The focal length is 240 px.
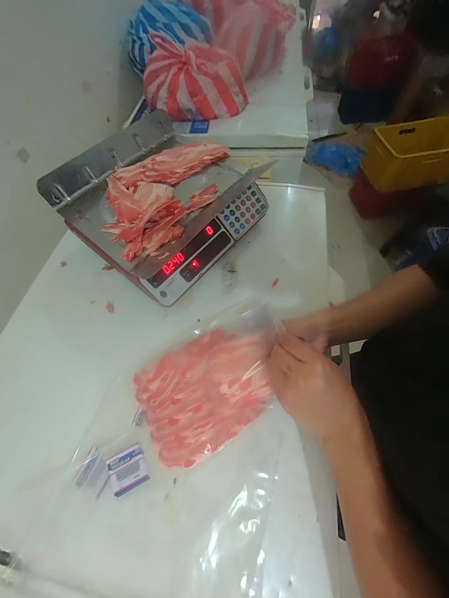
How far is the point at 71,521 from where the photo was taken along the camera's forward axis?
0.331 m

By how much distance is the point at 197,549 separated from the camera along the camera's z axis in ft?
1.035

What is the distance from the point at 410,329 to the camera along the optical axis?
36.3 centimetres

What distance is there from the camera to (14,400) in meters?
0.421

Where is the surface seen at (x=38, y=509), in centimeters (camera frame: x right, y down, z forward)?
(-26.5, 30.0, 34.1)

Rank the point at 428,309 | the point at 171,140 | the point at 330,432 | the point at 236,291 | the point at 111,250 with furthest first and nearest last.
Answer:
the point at 171,140 > the point at 236,291 > the point at 111,250 > the point at 428,309 > the point at 330,432

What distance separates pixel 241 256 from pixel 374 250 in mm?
1767

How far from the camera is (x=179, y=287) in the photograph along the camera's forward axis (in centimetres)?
46.9

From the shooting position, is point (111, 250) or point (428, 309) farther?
point (111, 250)

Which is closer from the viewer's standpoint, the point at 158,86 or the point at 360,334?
the point at 360,334

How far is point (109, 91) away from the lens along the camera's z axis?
2.817 feet

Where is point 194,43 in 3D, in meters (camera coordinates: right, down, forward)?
(-0.097, -0.830, 0.778)

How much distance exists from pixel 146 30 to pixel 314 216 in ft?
3.059

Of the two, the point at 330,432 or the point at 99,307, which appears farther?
the point at 99,307

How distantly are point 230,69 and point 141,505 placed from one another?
112.9cm

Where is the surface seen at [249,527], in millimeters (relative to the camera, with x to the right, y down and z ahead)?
(33, 307, 321)

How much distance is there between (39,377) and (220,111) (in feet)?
3.010

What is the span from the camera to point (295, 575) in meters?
0.299

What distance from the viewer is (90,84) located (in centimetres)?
79.1

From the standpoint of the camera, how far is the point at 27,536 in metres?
0.328

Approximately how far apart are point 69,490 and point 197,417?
20.6 cm

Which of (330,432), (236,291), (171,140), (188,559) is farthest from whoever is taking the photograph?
(171,140)

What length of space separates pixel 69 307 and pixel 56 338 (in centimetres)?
7.1
